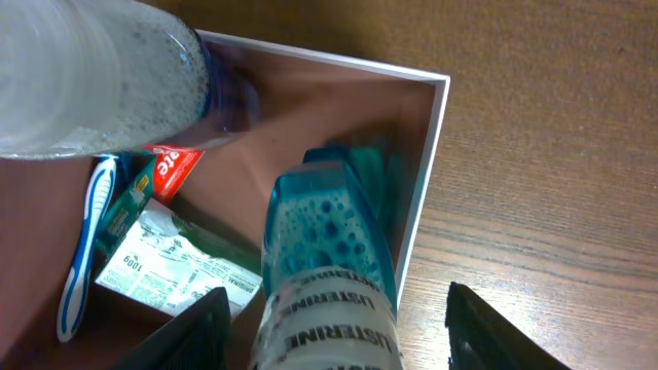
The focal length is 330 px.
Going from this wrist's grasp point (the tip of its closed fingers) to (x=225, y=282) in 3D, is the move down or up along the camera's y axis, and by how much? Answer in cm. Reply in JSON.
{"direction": "down", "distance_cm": 2.6}

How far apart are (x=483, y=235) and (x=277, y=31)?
191 mm

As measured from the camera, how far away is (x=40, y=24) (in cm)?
7.2

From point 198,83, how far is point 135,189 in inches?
5.13

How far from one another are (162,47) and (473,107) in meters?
0.182

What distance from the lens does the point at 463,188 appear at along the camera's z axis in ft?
0.724

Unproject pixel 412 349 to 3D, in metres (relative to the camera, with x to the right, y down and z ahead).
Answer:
(0.064, 0.122, 0.244)

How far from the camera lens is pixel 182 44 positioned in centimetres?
10.2

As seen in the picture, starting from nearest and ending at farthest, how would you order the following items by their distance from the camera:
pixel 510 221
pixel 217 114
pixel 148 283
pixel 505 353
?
pixel 505 353 < pixel 217 114 < pixel 148 283 < pixel 510 221

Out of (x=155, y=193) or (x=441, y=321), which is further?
(x=441, y=321)

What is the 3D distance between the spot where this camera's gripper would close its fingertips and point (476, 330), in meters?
0.040

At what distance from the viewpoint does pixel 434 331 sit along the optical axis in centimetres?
24.0

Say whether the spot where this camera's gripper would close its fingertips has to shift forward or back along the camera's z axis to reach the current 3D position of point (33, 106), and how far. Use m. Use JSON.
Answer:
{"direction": "back", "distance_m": 0.020}

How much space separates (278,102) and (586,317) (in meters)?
0.261

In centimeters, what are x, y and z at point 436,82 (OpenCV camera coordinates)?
(4.1, -3.8, 12.4)

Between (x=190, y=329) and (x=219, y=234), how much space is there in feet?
0.549

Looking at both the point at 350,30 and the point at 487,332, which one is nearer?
the point at 487,332

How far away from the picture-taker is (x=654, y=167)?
8.37 inches

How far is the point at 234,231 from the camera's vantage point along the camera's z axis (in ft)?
0.757

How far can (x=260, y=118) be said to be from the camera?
216 millimetres

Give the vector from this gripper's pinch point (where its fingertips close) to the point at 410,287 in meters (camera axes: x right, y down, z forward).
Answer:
(0.060, 0.038, 0.140)

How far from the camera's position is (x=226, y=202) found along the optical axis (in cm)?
22.7

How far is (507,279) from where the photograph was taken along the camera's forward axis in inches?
9.07

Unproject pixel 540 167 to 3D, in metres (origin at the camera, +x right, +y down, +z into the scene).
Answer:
(0.140, -0.011, 0.216)

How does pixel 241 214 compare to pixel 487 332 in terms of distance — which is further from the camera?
pixel 241 214

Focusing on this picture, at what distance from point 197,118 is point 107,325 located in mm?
207

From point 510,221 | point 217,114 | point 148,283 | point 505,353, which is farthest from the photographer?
point 510,221
